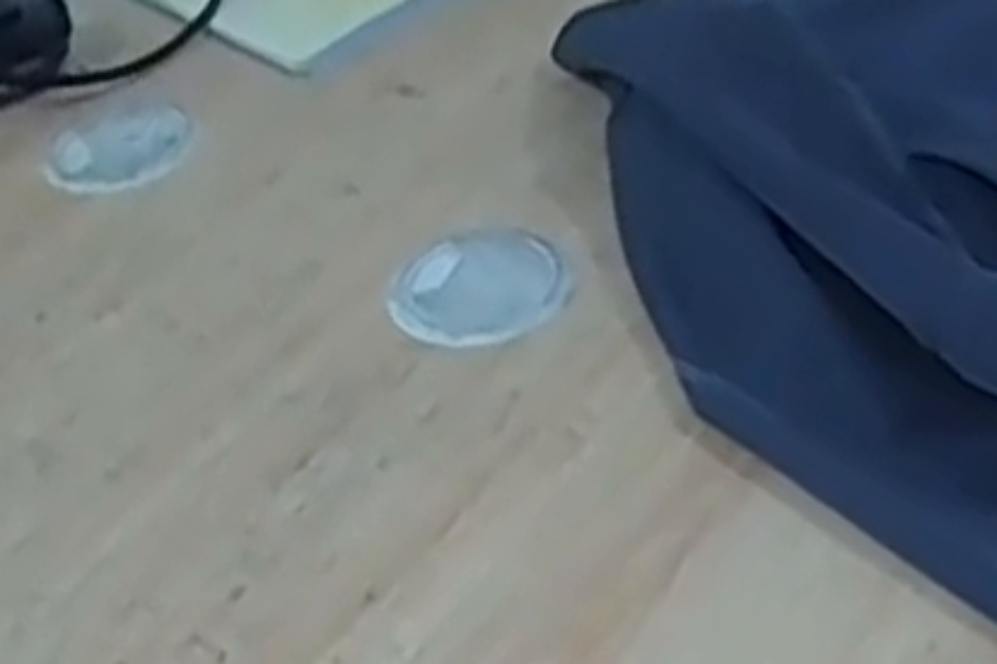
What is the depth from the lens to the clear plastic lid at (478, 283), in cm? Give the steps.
Opposite edges: (389, 315), (566, 271)
True size across the line of sight: about 6.7 cm
Size in the image = sqrt((566 - 389)^2 + (315 - 271)^2) = 182 px
Focal length: about 1730 px
Depth = focal length * true size / size in the image = 1730 * 6.7 / 182 = 63.7 cm
